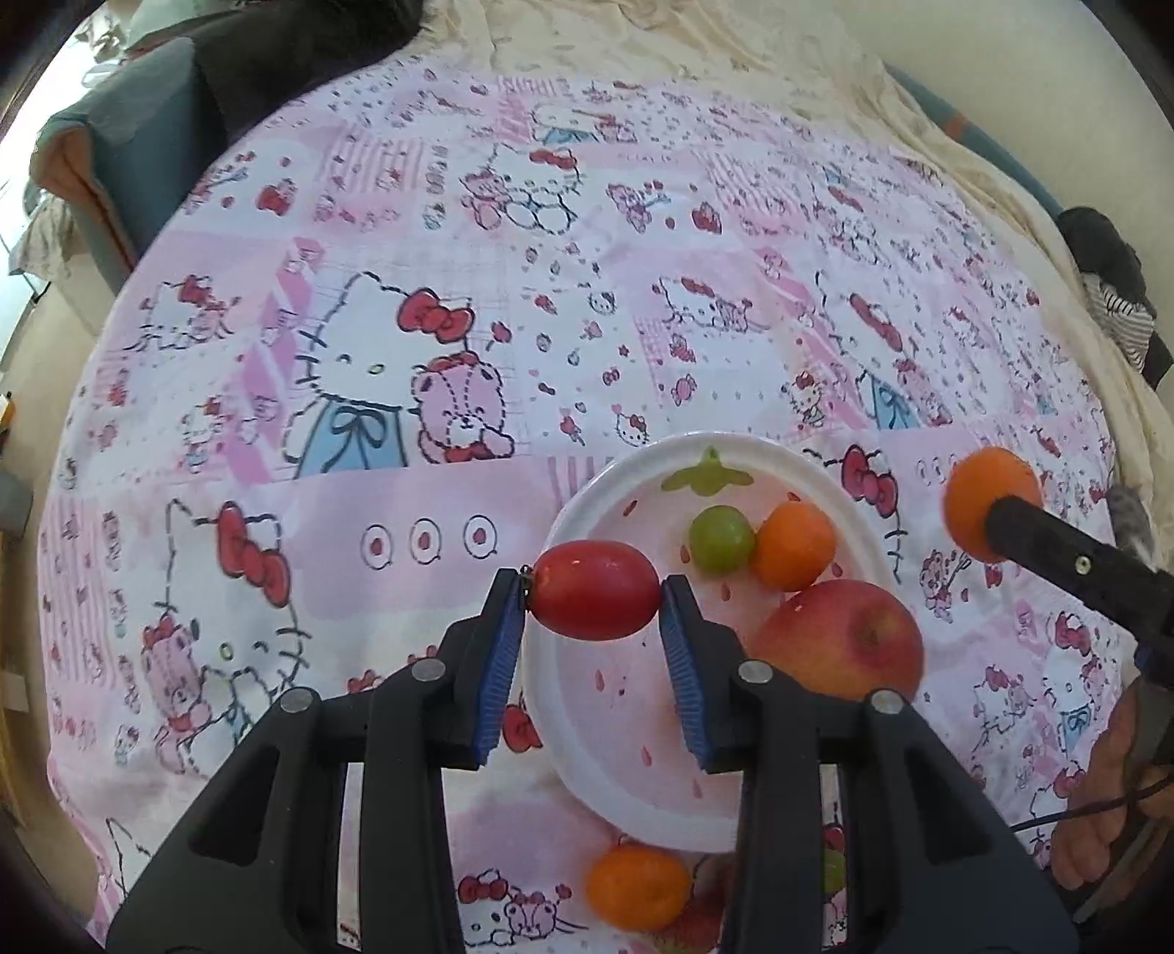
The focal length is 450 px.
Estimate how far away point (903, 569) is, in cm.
22.2
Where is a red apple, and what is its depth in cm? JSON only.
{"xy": [844, 638], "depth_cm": 14.3}
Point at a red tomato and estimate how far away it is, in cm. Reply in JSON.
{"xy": [596, 588], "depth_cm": 10.8}
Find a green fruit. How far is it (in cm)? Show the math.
Pixel: (722, 541)
Edges: (710, 506), (732, 572)
Apparent size = √((732 - 710)² + (572 - 506)²) = 70 px
True size ≈ 3.3 cm
Distance = focal length · true size / apparent size = 450 · 3.3 / 70 = 21.2 cm
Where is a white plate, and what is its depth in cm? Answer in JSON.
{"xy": [631, 756], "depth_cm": 16.7}
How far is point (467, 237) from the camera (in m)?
0.254
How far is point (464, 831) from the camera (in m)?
0.130
